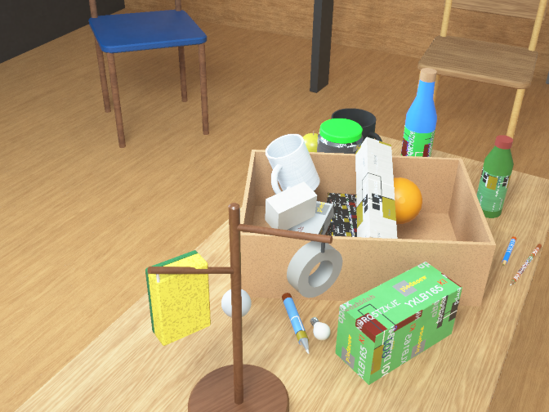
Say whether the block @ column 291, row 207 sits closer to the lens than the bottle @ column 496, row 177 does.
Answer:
Yes.
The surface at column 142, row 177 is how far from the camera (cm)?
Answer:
263.0 centimetres.
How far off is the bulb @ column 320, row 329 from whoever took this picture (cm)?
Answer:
91.1 centimetres.
